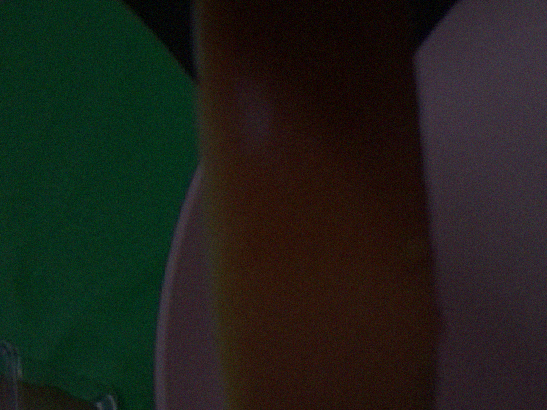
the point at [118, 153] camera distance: 277 millimeters.
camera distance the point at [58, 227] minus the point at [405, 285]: 224 millimeters.
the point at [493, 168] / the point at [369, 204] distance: 130 millimeters.
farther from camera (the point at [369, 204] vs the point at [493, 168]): The point at [493, 168].
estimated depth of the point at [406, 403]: 62 millimeters.
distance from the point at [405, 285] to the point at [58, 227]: 243 millimeters.
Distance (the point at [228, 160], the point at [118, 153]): 222 millimeters.
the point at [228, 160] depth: 63 millimeters.
